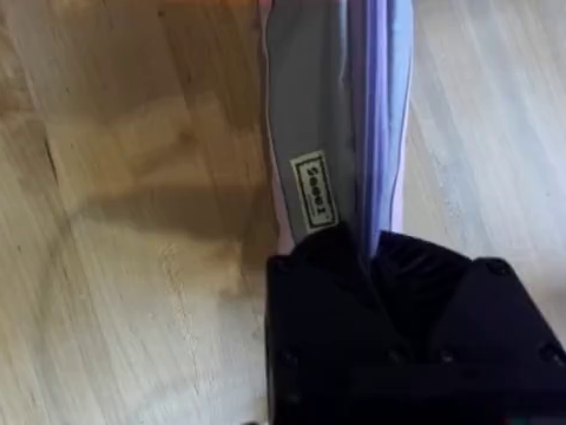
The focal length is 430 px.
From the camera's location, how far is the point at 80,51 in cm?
26.6

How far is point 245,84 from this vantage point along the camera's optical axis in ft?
0.90

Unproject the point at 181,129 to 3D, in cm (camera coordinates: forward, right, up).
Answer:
(26.9, -6.5, 5.3)

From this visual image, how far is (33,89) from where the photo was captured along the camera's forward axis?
10.32 inches

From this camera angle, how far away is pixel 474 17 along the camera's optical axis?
11.42 inches

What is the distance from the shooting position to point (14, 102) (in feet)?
0.85

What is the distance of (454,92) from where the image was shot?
0.939 ft

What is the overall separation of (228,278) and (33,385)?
0.14m

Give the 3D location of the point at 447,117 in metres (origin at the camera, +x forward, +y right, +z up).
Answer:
(0.285, 0.106, 0.061)

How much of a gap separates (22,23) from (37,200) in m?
0.11

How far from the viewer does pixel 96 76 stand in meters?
0.27

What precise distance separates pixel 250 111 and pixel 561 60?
0.21m

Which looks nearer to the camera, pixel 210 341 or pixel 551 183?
pixel 210 341

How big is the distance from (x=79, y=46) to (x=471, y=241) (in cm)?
27.8

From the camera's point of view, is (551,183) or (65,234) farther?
(551,183)

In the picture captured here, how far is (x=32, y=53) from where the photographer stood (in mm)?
263
